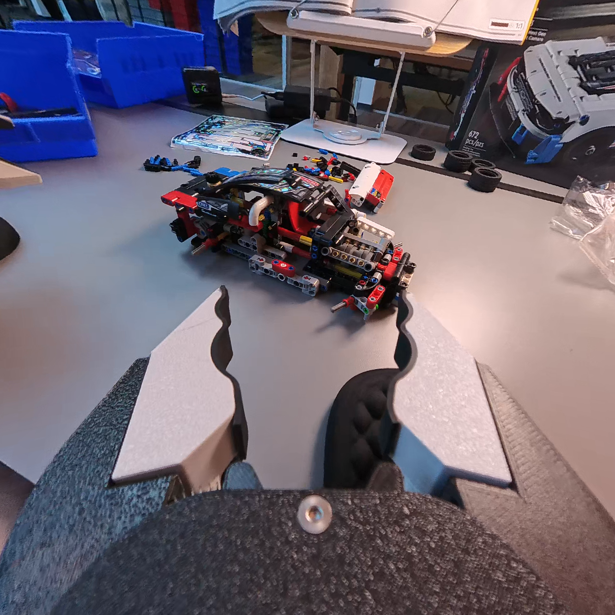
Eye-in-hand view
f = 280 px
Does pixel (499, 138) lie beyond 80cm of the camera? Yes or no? no
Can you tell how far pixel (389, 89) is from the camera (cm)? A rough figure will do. 359
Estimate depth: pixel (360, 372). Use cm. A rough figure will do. 21
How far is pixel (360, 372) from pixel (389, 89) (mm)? 4469
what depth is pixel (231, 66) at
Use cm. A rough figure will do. 431
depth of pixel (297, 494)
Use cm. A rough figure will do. 5
